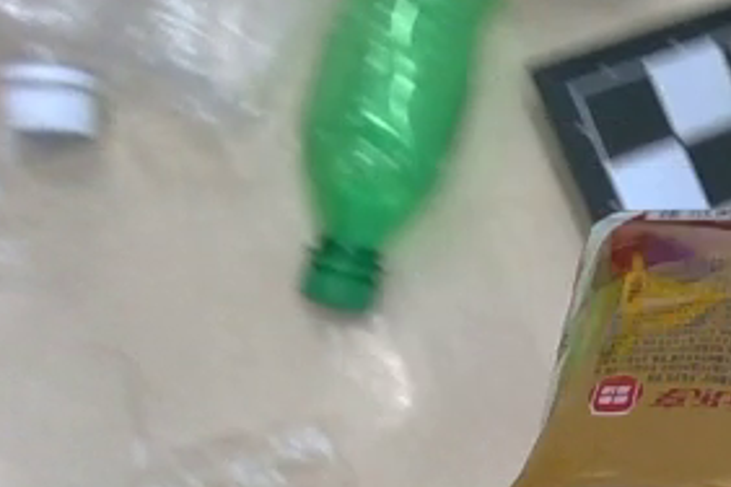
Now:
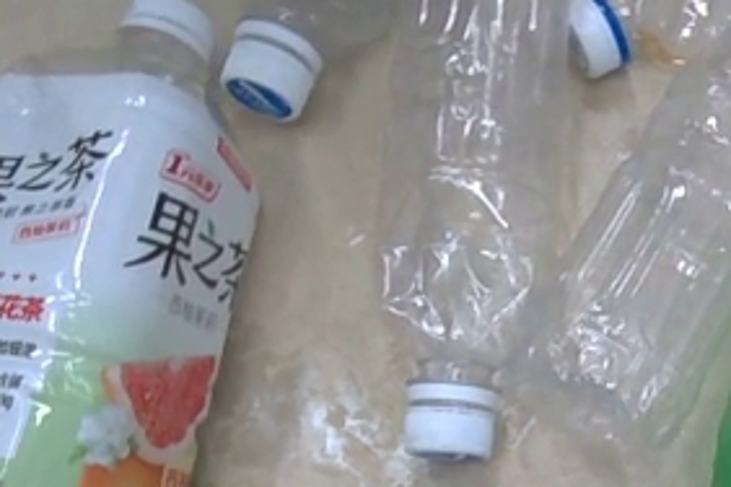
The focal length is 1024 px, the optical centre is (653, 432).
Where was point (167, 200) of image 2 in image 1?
out of view
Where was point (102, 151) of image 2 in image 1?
out of view
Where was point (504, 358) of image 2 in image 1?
[94, 40]
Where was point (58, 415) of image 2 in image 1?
out of view
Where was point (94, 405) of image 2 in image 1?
out of view
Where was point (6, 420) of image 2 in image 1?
out of view
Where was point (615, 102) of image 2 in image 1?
out of view
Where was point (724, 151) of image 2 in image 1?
out of view
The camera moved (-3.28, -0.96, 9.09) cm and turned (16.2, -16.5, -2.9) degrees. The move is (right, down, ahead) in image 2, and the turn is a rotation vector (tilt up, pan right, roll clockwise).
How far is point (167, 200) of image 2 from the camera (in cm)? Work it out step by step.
Same point in image 1: out of view, so can't triangulate
Depth ≈ 31.2 cm
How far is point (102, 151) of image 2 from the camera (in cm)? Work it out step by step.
Same point in image 1: out of view, so can't triangulate
Depth ≈ 30.5 cm
